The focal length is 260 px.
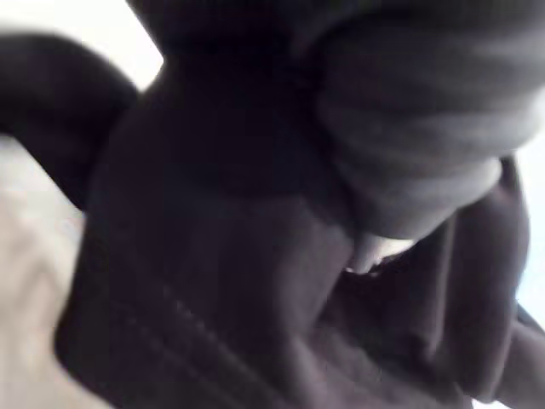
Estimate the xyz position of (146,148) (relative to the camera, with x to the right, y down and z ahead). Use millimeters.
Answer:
(-31, -15, 61)

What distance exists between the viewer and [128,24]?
0.399 ft

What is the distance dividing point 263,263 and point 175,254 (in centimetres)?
2.1

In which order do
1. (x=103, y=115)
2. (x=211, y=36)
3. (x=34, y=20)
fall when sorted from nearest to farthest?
1. (x=211, y=36)
2. (x=103, y=115)
3. (x=34, y=20)

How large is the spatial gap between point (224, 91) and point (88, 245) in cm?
5.2

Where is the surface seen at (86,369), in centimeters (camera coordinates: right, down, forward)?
(-4.9, 4.0, 6.5)

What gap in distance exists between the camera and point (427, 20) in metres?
0.035

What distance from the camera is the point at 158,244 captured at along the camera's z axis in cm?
6.1

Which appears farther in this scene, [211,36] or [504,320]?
[504,320]

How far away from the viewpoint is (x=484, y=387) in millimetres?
85

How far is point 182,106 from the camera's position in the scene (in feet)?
0.195

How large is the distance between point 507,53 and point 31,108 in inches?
4.28

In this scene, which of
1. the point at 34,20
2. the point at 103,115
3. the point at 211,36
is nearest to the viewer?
the point at 211,36

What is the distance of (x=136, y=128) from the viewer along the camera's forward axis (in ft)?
0.203

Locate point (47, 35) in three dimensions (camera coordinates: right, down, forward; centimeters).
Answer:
(-6.0, -4.6, 6.5)

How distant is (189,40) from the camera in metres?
0.058

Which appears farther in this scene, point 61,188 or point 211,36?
point 61,188

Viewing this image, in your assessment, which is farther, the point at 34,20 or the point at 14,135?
the point at 34,20

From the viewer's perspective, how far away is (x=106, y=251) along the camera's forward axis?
0.064 metres

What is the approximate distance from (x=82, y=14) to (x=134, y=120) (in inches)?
4.07

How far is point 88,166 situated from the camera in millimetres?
79
